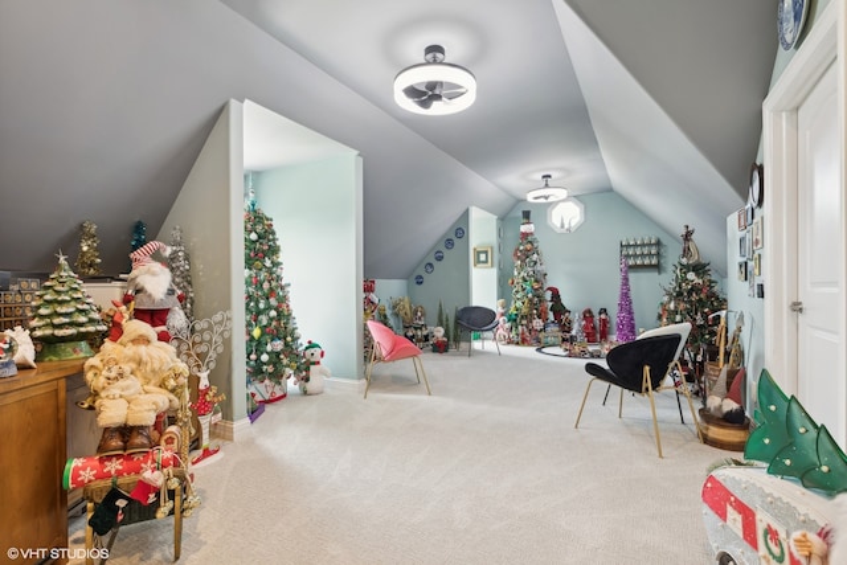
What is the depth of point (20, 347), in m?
1.877
